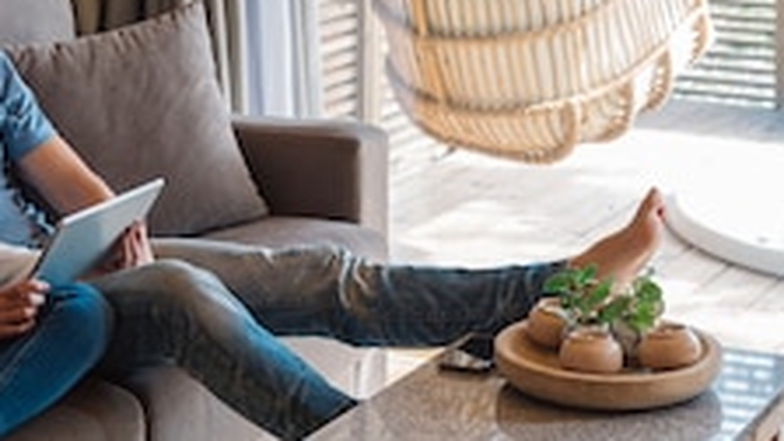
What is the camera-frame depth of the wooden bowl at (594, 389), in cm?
267.0
